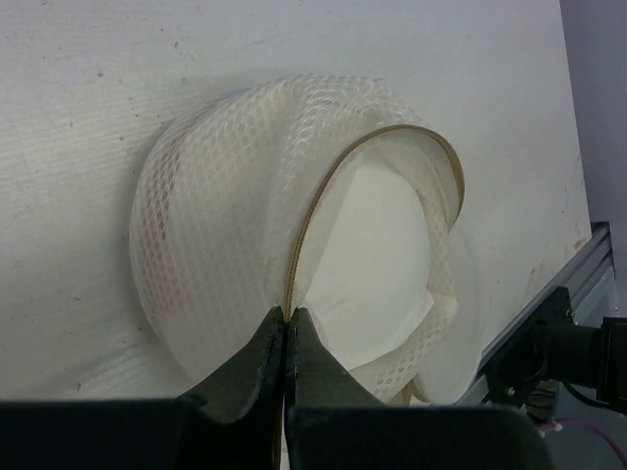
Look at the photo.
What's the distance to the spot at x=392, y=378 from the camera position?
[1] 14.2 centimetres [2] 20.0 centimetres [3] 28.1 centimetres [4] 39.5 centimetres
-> 2
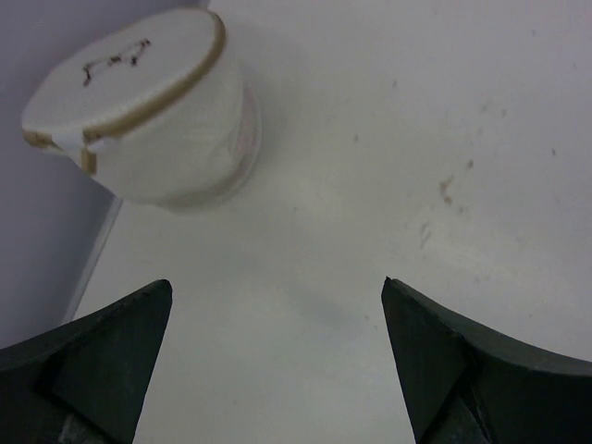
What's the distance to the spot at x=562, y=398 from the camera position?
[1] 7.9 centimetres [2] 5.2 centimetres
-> 2
